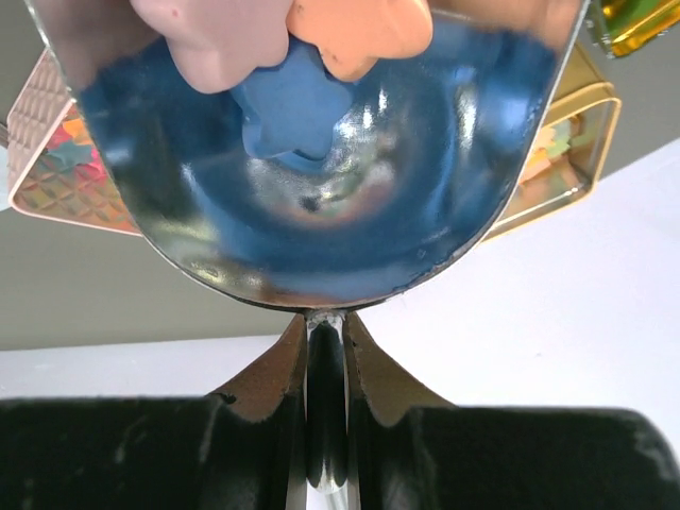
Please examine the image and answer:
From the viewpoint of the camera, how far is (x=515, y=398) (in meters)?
0.572

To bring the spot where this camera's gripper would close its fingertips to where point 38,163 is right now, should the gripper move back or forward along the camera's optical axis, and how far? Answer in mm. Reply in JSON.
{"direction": "forward", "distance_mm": 65}

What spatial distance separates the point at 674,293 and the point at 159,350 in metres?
0.686

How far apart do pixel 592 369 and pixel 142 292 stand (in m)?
0.539

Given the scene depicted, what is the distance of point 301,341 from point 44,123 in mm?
167

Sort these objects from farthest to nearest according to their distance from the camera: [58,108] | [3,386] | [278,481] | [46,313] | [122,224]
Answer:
1. [3,386]
2. [46,313]
3. [122,224]
4. [58,108]
5. [278,481]

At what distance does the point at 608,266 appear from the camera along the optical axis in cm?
51.5

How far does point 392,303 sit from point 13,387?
0.543m

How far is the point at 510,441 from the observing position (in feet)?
0.104

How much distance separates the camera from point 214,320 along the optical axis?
589 mm

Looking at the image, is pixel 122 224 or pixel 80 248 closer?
pixel 122 224

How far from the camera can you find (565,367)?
0.535 meters

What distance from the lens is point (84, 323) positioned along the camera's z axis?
464 millimetres

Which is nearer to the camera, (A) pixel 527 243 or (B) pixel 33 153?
(B) pixel 33 153

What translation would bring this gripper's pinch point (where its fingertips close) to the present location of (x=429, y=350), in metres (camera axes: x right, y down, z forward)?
(0.148, 0.127, 0.520)

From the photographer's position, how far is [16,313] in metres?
0.396

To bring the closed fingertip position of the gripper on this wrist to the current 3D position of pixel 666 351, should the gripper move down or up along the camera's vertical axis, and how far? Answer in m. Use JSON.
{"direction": "down", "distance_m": 0.085}

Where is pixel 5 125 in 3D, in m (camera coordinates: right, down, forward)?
(-0.168, -0.067, 0.208)

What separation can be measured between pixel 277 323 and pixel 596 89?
22.14 inches

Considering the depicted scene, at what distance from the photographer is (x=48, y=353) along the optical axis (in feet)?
1.696

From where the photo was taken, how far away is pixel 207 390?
2.176 feet

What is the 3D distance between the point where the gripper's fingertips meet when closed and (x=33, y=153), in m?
0.158

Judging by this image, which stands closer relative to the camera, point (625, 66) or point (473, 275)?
point (625, 66)

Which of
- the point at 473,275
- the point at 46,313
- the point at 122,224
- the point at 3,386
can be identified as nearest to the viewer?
the point at 122,224

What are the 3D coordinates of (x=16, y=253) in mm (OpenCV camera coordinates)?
(-243, -4, 309)

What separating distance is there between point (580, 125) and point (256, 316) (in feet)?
1.562

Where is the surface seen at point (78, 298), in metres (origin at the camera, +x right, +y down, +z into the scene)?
(-0.256, 0.039, 0.404)
